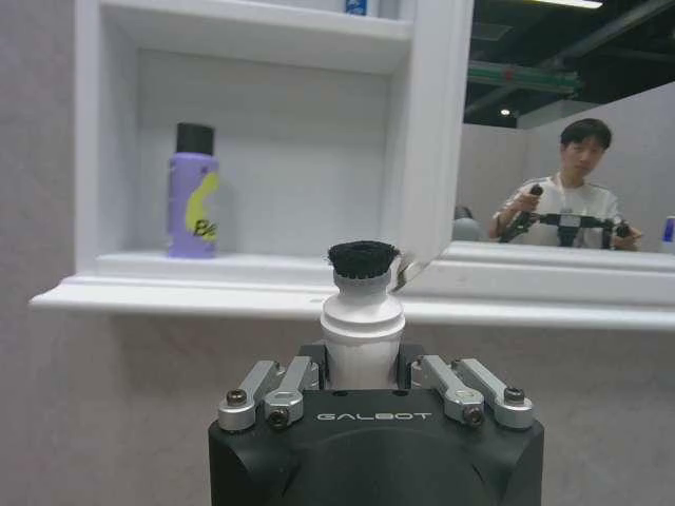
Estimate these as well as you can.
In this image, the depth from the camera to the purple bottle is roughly 36.8 centimeters.
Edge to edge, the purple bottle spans 4.0 centimeters.
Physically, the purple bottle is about 11.8 centimeters in length.
